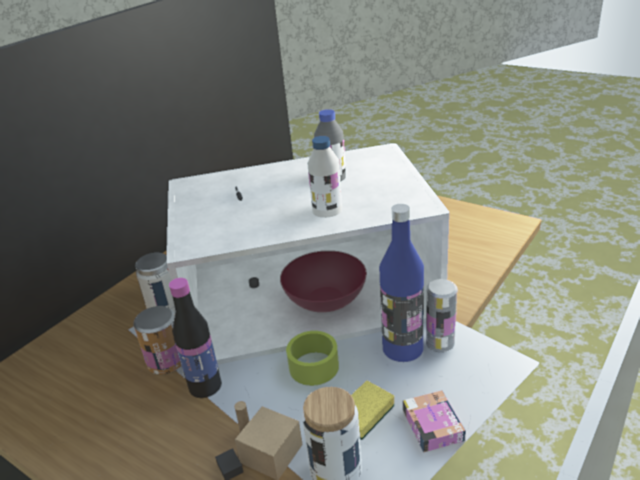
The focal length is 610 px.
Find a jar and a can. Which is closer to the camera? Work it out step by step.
Jar: pixel (155, 280), depth ≈ 119.7 cm
Can: pixel (157, 339), depth ≈ 108.1 cm
Compare the depths: 108.1 < 119.7
Answer: can
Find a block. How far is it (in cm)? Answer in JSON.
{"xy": [229, 464], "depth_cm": 93.1}
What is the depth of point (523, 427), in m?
2.060
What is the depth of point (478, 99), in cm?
463.7
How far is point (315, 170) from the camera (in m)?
1.040
